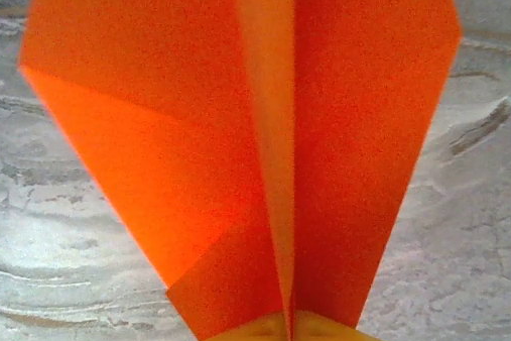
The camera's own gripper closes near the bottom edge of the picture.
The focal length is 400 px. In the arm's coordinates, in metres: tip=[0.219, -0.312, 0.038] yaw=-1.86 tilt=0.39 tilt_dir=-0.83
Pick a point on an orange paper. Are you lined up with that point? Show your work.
Orange paper: at (349, 114)
Where the gripper would land: (271, 296)
Offset right in the image: about 0.008 m
Offset up in the image: about 0.049 m
Image right, in the arm's axes = (cos(yaw), sin(yaw)) = (cos(-1.86), sin(-1.86)) = (-0.285, -0.958)
Image up, in the arm's axes = (-sin(yaw), cos(yaw)) = (0.958, -0.285)
Move = offset right * image right + offset up * image up = 0.008 * (-0.285, -0.958) + 0.049 * (0.958, -0.285) = (0.045, -0.022) m
New position = tip + move = (0.219, -0.312) + (0.045, -0.022) = (0.264, -0.334) m
Distance to move = sqrt(0.045^2 + (-0.022)^2) = 0.050 m
Lined up (within 0.02 m)? 0.050 >= 0.02, so no
